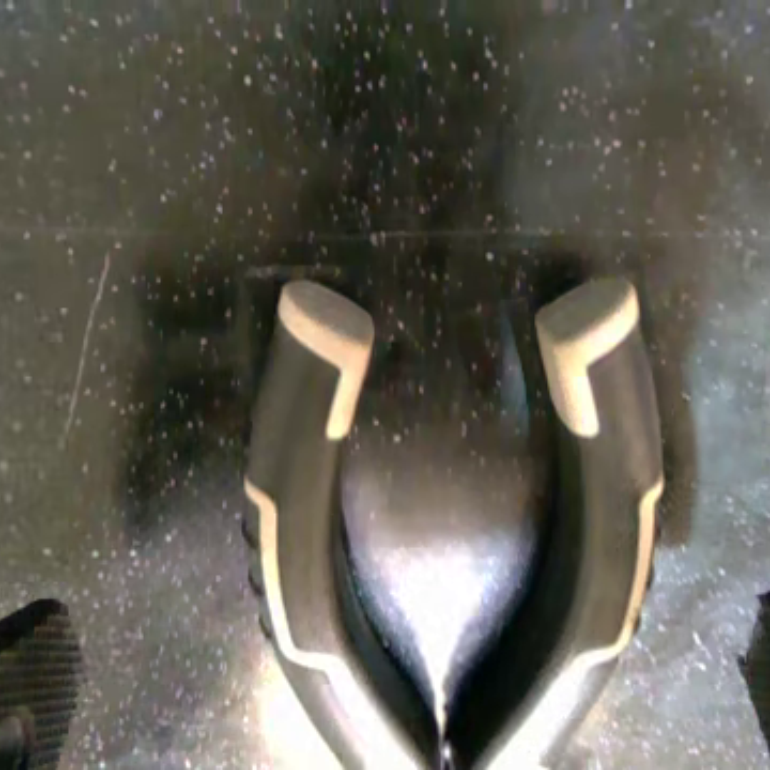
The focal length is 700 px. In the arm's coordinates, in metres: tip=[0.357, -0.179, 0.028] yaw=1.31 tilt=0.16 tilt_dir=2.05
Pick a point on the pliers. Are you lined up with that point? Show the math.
Pliers: at (531, 687)
Going straight down, the gripper lands at: (391, 571)
Error right in the picture ≈ 0.020 m
Error up in the picture ≈ -0.011 m
Picture right, in the arm's axes = (cos(yaw), sin(yaw)) = (cos(1.31), sin(1.31)) = (0.258, 0.966)
Picture up, in the arm's axes = (-sin(yaw), cos(yaw)) = (-0.966, 0.258)
Move = error right × picture right + error up × picture up = 0.020 × (0.258, 0.966) + (-0.011) × (-0.966, 0.258) = (0.016, 0.016) m
Target = tip + move = (0.357, -0.179) + (0.016, 0.016) = (0.373, -0.163) m
Distance to move = √(0.016² + 0.016²) = 0.023 m
Lined up (within 0.02 m)? 0.023 ≥ 0.02, so no
